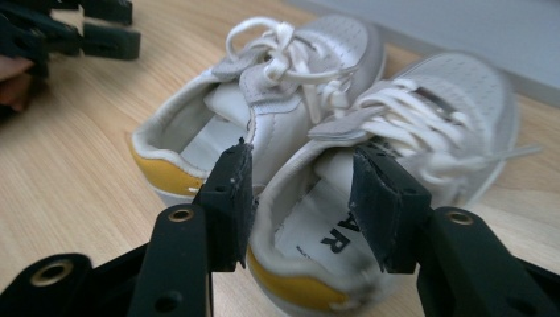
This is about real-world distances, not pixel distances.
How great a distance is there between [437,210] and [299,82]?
7.8cm

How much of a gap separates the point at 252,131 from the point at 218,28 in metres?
0.169

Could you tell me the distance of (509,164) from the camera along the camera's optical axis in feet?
0.497

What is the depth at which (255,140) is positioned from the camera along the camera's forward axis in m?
0.120

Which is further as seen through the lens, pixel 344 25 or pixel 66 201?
pixel 66 201

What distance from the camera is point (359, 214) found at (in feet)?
0.303

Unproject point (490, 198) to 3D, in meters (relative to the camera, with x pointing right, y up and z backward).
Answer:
(0.109, -0.021, -0.147)

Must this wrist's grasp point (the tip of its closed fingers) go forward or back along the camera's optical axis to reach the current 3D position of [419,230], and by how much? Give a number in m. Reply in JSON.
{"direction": "back", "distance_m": 0.041}

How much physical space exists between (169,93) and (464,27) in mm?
214

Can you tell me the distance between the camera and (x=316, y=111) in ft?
0.418

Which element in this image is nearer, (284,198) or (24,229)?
(284,198)

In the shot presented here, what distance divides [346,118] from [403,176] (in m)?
0.048

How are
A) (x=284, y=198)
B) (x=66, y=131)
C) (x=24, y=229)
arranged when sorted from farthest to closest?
(x=66, y=131)
(x=24, y=229)
(x=284, y=198)

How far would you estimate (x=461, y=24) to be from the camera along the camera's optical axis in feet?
0.615

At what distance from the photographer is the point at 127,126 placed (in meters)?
0.219

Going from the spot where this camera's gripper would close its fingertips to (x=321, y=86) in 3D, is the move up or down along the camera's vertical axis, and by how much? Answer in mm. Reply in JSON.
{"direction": "up", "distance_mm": 40}

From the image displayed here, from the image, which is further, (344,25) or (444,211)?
(344,25)

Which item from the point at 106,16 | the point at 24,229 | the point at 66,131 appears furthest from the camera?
the point at 106,16

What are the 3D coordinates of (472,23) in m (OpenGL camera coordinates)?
(0.126, 0.088, -0.186)

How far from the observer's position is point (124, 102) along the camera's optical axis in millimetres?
231

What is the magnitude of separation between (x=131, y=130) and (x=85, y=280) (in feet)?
0.604

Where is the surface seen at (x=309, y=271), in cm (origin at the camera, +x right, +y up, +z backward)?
(1.0, -3.6, -9.1)

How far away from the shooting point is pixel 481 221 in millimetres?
66

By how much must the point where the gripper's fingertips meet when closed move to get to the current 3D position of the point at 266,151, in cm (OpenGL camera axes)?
(-1.5, 1.0, -1.1)

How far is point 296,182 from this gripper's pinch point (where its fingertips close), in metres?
0.009

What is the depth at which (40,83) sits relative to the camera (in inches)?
10.40

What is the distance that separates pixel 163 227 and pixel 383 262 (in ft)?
0.189
